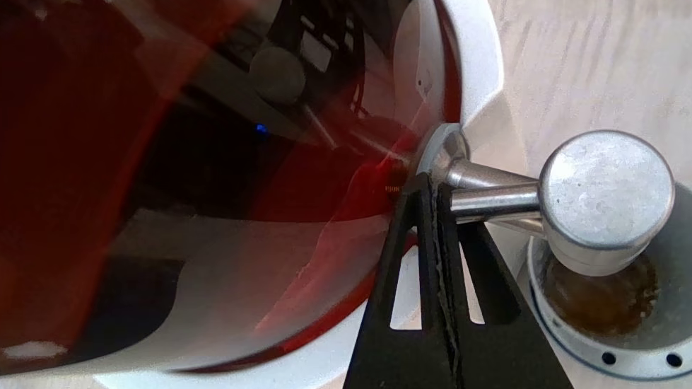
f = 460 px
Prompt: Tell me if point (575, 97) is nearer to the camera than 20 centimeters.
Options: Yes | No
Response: No

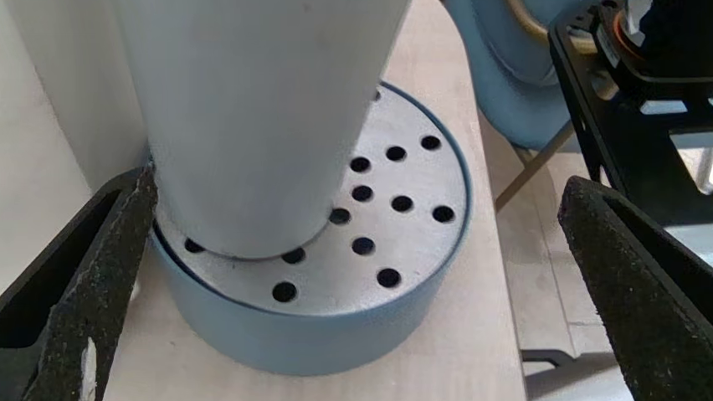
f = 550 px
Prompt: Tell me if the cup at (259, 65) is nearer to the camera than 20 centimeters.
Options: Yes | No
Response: Yes

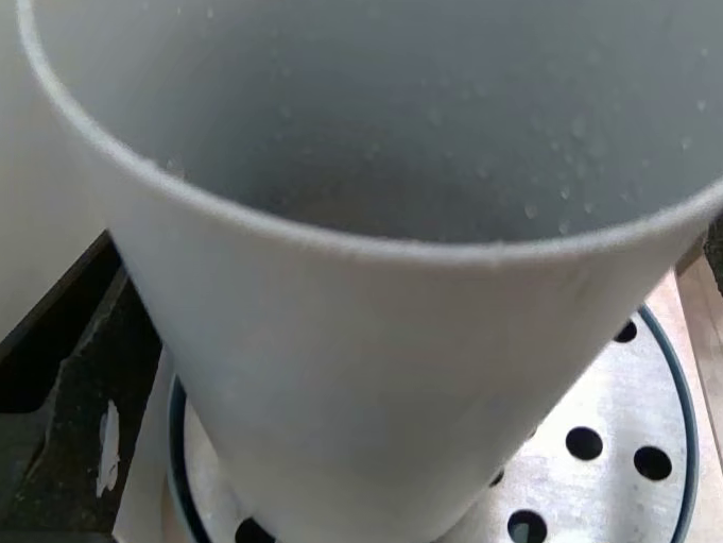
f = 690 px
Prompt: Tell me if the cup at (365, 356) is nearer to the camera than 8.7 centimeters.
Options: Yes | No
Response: Yes

